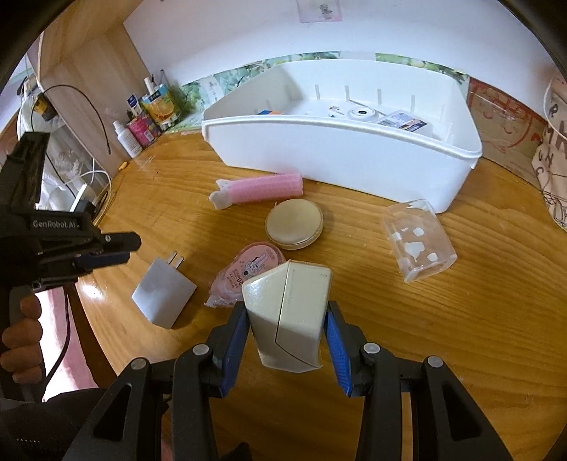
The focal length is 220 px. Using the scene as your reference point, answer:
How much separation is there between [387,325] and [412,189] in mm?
117

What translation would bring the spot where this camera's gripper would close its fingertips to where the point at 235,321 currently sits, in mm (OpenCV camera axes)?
(-24, -5, -37)

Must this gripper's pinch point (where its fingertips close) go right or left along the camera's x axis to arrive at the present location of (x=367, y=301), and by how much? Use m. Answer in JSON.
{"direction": "right", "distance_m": 0.062}

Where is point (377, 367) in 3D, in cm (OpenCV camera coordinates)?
(3.1, 4.0, 6.3)

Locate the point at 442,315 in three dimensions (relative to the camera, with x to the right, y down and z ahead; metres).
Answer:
(0.123, 0.052, 0.136)

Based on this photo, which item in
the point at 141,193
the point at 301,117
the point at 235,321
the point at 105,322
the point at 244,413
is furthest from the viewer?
the point at 141,193

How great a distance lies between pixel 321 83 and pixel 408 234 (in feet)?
1.094

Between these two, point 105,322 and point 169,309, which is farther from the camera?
point 105,322

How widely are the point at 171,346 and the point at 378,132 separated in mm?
259

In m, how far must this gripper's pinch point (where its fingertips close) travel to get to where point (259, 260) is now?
0.064

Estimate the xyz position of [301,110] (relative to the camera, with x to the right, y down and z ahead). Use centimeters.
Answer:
(2.5, -24.9, 33.3)

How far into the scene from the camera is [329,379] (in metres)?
0.138

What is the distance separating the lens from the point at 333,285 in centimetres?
17.3

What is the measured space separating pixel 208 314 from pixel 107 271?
0.227 meters

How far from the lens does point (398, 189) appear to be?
176 millimetres

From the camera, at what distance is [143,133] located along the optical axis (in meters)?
0.452

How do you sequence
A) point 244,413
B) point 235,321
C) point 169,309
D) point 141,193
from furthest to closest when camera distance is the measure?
point 141,193, point 169,309, point 244,413, point 235,321

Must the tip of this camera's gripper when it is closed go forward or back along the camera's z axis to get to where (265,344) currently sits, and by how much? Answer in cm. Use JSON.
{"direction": "back", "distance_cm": 2.9}

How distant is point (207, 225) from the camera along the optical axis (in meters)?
0.244

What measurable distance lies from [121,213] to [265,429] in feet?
1.393

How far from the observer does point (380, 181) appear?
181mm

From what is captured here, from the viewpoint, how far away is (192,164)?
0.332 m

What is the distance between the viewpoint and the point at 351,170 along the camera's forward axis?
18.7 centimetres

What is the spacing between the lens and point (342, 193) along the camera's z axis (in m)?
0.218

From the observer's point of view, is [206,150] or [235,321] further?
[206,150]

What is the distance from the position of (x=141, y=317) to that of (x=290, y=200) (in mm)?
212
